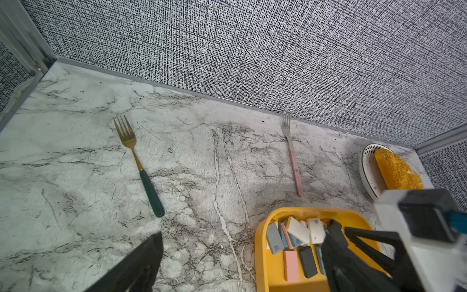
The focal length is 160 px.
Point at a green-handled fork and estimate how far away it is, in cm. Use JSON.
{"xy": [141, 167], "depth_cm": 28.9}
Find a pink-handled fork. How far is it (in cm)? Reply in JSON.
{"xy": [292, 162], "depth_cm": 39.4}
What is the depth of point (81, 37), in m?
0.325
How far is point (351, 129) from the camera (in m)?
0.553
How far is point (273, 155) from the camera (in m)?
0.393
